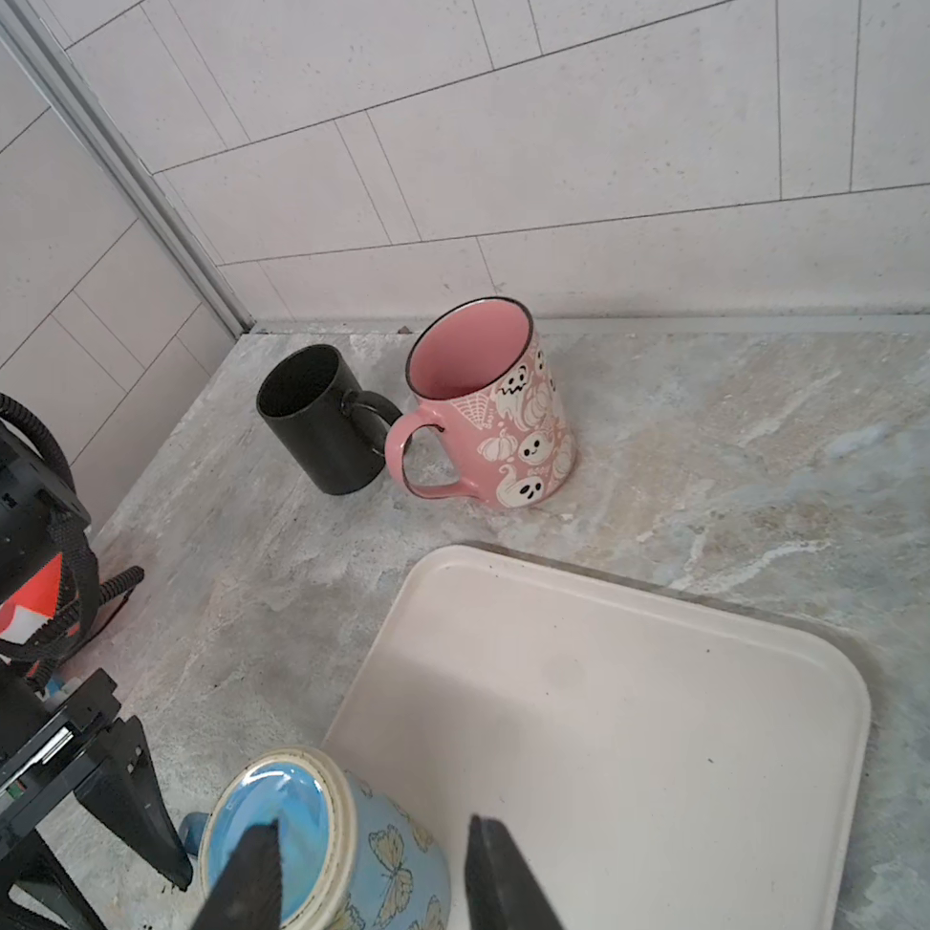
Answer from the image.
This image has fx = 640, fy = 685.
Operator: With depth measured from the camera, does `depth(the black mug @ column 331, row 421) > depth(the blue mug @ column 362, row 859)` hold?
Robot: yes
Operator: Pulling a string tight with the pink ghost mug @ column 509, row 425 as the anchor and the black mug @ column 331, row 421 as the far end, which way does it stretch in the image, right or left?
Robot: left
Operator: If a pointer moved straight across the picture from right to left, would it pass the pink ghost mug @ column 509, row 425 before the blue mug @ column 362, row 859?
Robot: yes
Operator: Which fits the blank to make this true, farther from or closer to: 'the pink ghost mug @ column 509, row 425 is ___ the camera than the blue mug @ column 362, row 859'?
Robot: farther from
